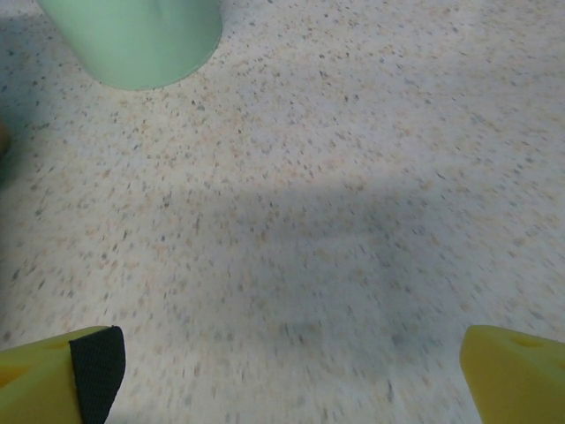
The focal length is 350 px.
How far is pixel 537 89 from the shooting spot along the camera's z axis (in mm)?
225

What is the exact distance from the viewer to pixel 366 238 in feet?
0.62

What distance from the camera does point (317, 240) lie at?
18.9cm

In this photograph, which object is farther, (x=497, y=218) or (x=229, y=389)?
(x=497, y=218)

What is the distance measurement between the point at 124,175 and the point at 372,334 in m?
0.17

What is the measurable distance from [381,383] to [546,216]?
13.1 cm

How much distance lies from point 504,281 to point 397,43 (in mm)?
171

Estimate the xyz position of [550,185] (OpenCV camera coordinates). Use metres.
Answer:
(0.155, -0.017, 0.199)

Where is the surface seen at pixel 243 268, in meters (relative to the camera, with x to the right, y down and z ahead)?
(-0.022, 0.028, 0.184)

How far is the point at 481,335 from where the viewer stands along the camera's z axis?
0.08 meters

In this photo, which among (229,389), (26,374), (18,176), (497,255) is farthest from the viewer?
(18,176)

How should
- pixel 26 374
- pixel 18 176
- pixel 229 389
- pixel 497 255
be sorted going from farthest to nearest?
pixel 18 176 → pixel 497 255 → pixel 229 389 → pixel 26 374

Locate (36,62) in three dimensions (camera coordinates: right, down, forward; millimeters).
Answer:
(-174, -108, 241)

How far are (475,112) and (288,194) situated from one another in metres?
0.13

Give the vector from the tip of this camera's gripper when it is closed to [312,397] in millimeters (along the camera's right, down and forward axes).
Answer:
(12, 51, 68)

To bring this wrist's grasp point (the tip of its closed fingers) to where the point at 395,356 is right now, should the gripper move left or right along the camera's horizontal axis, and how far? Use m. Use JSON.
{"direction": "right", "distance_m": 0.053}

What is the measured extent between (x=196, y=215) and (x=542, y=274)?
0.619ft

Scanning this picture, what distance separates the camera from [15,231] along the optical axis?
7.64 inches

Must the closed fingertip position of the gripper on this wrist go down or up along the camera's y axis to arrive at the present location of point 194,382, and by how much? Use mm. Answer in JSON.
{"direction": "down", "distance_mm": 45}

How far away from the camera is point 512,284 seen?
17.8 centimetres

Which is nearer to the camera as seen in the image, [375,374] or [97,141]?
[375,374]

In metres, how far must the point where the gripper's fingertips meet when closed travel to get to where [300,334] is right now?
0.08

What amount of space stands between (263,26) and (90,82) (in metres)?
0.13

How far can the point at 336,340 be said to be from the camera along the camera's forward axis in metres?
0.17

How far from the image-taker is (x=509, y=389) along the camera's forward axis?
0.242ft

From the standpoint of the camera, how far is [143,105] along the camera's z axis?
0.739 ft

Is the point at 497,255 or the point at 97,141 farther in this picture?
the point at 97,141
